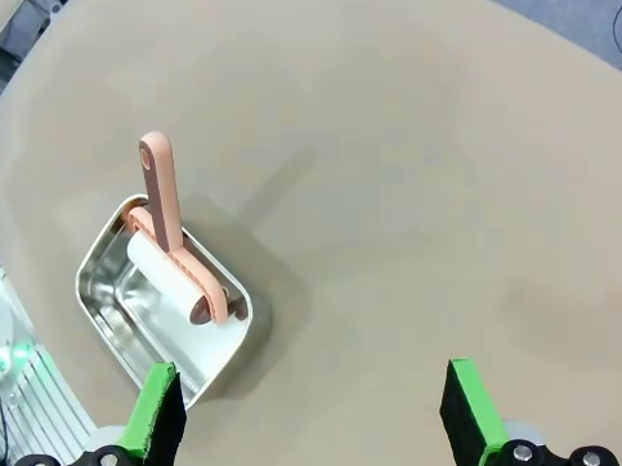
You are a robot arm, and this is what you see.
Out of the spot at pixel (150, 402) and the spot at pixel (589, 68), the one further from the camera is the spot at pixel (589, 68).
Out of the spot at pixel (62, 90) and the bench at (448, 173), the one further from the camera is the spot at pixel (62, 90).
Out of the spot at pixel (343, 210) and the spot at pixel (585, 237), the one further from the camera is the spot at pixel (343, 210).
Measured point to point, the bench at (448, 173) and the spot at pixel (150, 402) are 32 centimeters apart.
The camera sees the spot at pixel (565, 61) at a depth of 36 centimeters.
